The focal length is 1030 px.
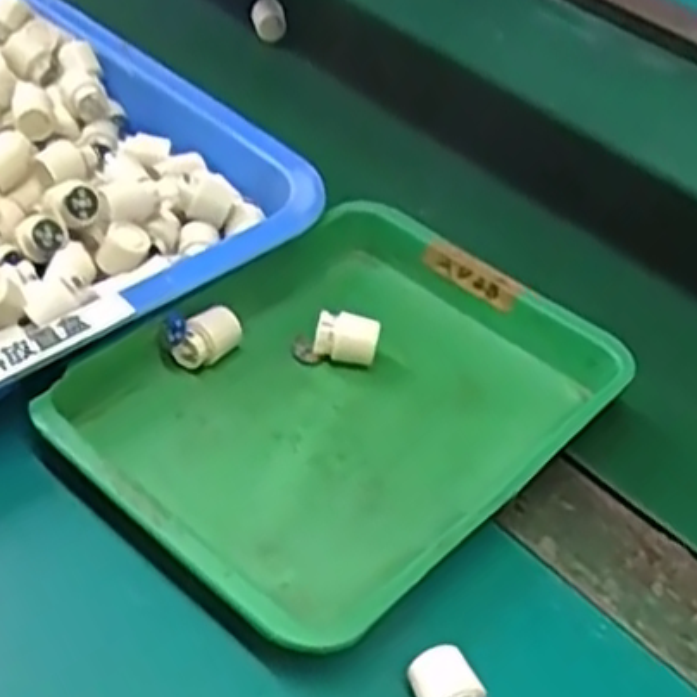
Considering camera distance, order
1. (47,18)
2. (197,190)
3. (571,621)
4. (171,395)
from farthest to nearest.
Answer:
1. (47,18)
2. (197,190)
3. (171,395)
4. (571,621)

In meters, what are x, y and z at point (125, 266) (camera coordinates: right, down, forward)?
(-0.101, -0.037, 0.464)

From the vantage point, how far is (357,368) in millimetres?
460

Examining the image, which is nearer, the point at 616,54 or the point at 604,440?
the point at 604,440

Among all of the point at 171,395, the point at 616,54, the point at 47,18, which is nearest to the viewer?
the point at 171,395

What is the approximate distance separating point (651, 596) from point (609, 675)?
0.041m

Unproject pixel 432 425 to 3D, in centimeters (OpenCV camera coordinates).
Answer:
(3.5, 3.3, 44.3)

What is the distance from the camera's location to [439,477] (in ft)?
1.379

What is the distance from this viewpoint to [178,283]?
1.440 feet

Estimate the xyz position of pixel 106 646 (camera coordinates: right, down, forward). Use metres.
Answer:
(-0.082, 0.101, 0.343)

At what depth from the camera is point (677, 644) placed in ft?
1.240

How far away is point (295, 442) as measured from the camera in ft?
1.392

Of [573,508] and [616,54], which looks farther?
[616,54]

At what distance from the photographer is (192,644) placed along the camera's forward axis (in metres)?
0.350

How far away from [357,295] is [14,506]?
19.7 cm

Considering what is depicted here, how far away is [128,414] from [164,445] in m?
0.024

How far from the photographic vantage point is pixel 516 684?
35.5cm

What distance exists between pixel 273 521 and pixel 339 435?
5.4 centimetres

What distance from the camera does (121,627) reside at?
1.144 ft

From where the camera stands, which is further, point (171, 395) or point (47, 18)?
point (47, 18)

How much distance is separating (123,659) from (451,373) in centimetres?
20.0

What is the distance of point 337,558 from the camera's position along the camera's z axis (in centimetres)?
38.5
